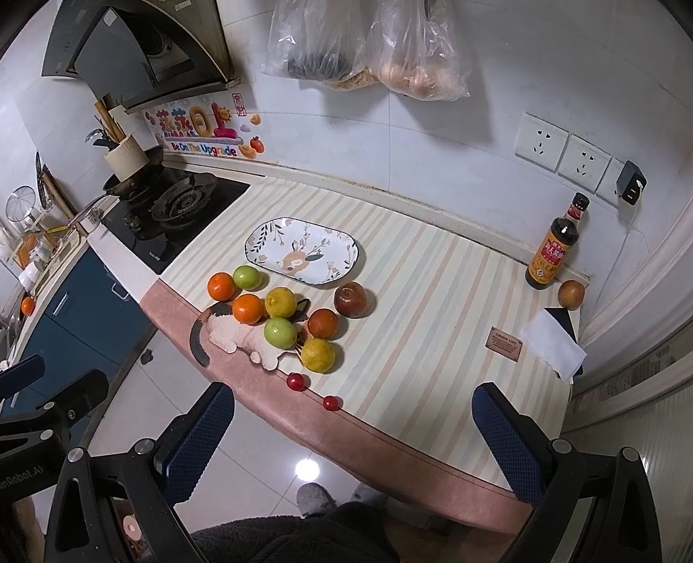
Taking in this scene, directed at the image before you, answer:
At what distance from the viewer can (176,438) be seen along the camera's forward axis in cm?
7.2

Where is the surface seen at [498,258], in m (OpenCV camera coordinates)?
(0.356, -0.060, 0.609)

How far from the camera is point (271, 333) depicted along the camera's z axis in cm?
49.1

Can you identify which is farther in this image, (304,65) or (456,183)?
(456,183)

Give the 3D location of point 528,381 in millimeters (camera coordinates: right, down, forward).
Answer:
(341, 182, 436)

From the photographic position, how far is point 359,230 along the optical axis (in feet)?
2.26

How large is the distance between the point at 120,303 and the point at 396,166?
1.45 meters

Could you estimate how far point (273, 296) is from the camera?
0.53 meters

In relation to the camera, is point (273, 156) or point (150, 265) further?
point (273, 156)

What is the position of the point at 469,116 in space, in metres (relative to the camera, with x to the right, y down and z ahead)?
(0.225, -0.314, 0.437)

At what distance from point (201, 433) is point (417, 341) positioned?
46.8 cm

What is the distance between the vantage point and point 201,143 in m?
0.94

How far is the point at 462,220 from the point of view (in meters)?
0.63

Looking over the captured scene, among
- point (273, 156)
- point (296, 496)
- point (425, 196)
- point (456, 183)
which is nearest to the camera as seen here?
point (456, 183)

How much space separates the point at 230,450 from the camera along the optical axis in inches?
42.23

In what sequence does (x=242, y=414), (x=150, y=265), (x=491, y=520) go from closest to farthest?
(x=491, y=520), (x=150, y=265), (x=242, y=414)

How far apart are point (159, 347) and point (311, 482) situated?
3.783ft

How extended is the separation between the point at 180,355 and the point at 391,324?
1.35 m

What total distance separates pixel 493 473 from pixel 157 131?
1.69m

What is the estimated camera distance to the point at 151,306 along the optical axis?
0.61 metres

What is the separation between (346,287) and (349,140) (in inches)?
14.48

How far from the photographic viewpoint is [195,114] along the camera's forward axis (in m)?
0.81

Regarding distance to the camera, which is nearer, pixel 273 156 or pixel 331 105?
pixel 331 105
